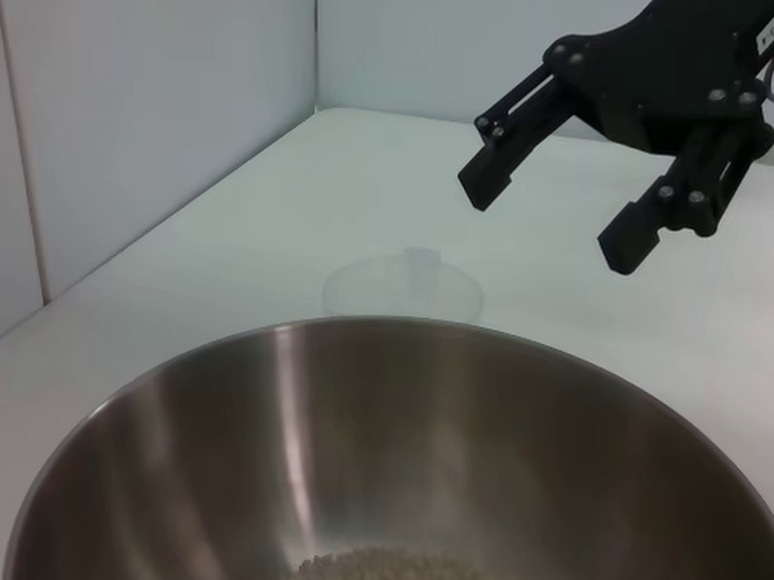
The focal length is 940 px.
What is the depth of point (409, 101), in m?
0.840
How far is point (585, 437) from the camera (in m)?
0.351
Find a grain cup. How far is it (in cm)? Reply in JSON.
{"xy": [403, 290], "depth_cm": 56.3}
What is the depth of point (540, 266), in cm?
59.1
